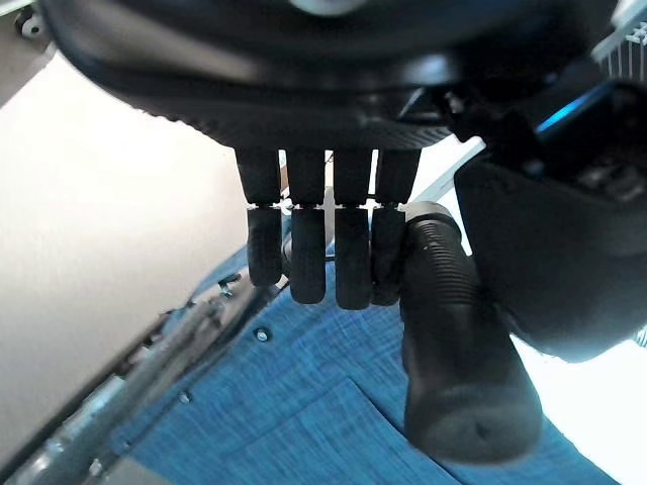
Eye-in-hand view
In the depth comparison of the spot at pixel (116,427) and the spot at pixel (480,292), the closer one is the spot at pixel (480,292).
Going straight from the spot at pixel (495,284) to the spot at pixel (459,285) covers 10 mm.
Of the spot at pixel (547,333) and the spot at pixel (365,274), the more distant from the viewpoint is the spot at pixel (365,274).
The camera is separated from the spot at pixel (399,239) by 106 mm.
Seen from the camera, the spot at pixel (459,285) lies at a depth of 81 mm.
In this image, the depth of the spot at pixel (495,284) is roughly 73 mm.
